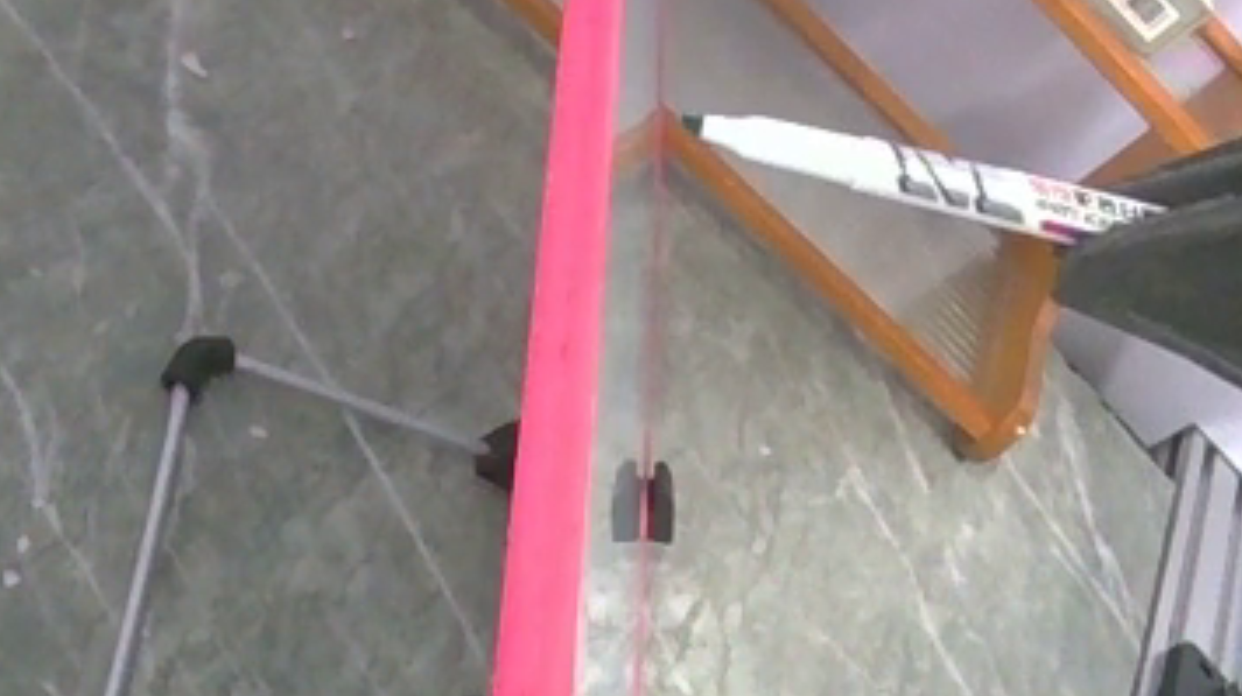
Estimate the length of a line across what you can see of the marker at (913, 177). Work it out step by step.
Actual size ≈ 8.1 cm
Edge pixels: (685, 124), (1118, 225)
Size in pixels = √((1118 - 685)² + (225 - 124)²) = 445 px
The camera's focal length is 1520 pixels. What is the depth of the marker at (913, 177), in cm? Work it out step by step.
Distance = focal length × actual size / size in pixels = 1520 × 8.1 / 445 = 27.7 cm
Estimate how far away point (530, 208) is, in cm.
56.7
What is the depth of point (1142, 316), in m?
0.280
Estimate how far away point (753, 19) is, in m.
0.696
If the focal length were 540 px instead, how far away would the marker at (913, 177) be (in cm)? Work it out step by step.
Distance = focal length × actual size / size in pixels = 540 × 8.1 / 445 = 9.8 cm
